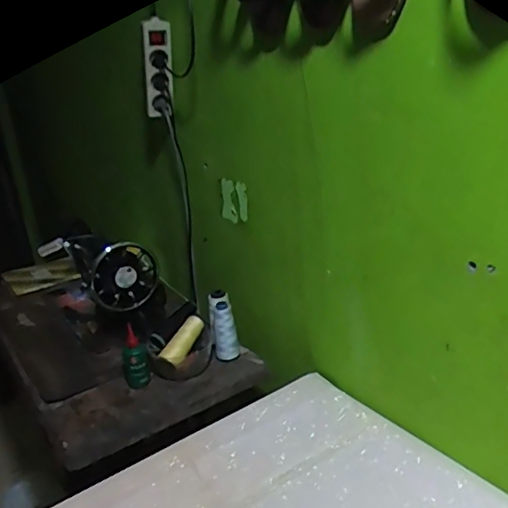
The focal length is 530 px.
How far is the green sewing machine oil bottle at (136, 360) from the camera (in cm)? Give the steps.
Edge pixels: (129, 323), (139, 389)
True size ≈ 12.0 cm
Size in pixels = √((139 − 129)² + (389 − 323)²) = 67 px
Depth = focal length × true size ÷ size in pixels = 530 × 12.0 ÷ 67 = 94.9 cm
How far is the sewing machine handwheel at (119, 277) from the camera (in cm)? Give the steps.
Edge pixels: (123, 242), (123, 312)
True size ≈ 13.7 cm
Size in pixels = 312 − 242 = 70 px
Depth = focal length × true size ÷ size in pixels = 530 × 13.7 ÷ 70 = 103.7 cm
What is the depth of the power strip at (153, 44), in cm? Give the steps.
Edge pixels: (154, 16), (160, 117)
True size ≈ 19.1 cm
Size in pixels = √((160 − 154)² + (117 − 16)²) = 101 px
Depth = focal length × true size ÷ size in pixels = 530 × 19.1 ÷ 101 = 100.2 cm
